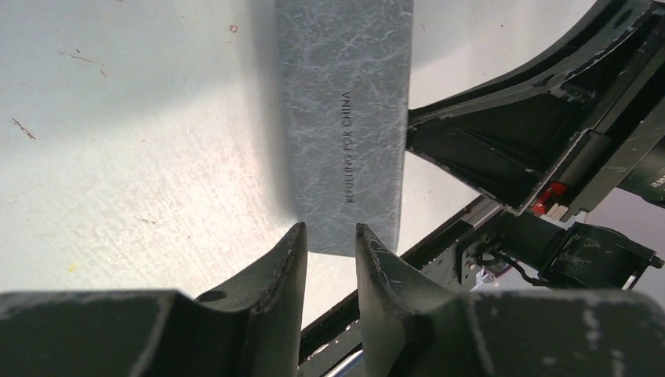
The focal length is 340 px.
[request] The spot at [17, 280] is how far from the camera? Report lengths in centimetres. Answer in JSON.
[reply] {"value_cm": 16.5}
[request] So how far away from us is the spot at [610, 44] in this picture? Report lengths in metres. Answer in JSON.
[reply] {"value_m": 0.133}
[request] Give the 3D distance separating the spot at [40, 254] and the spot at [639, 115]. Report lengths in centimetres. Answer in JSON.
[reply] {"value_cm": 28.4}
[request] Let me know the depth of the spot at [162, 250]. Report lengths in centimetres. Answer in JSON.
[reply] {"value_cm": 20.2}
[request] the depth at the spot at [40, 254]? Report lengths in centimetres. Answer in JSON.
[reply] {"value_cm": 16.6}
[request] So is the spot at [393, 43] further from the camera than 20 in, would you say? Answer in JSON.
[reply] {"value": false}
